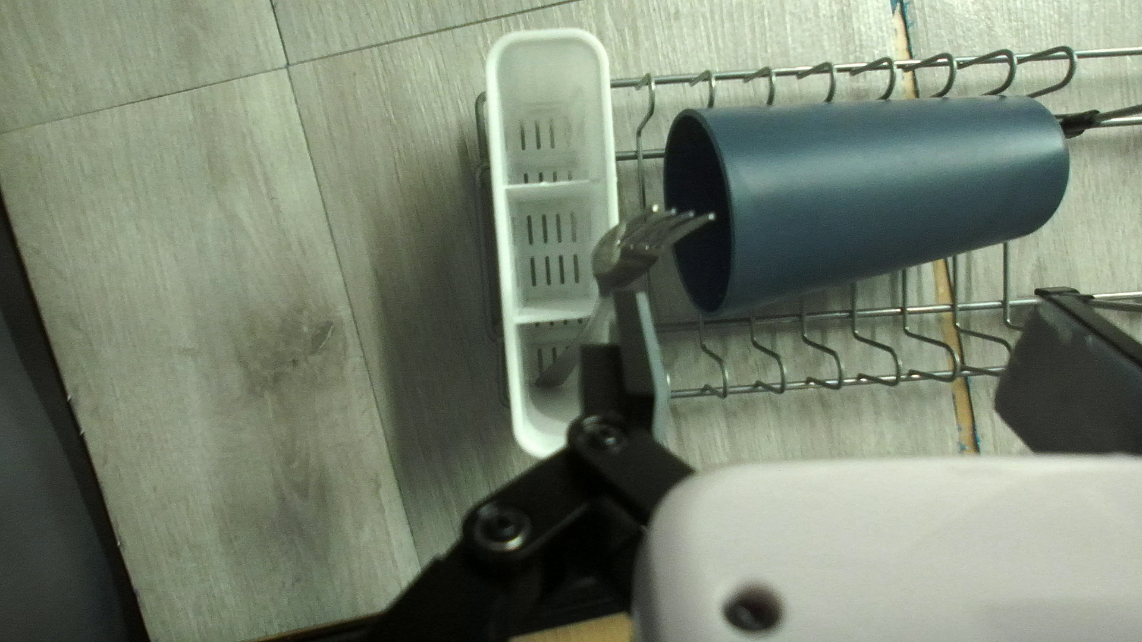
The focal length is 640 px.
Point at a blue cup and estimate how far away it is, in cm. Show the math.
Pixel: (854, 190)
Edge pixels: (863, 102), (871, 276)
Size in pixels = √((871 − 863)² + (276 − 102)²) = 174 px
True size ≈ 7.1 cm
Depth = focal length × true size ÷ size in pixels = 640 × 7.1 ÷ 174 = 26.1 cm
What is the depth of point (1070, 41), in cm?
33.3
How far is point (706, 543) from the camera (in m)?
0.072
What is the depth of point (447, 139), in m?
0.335
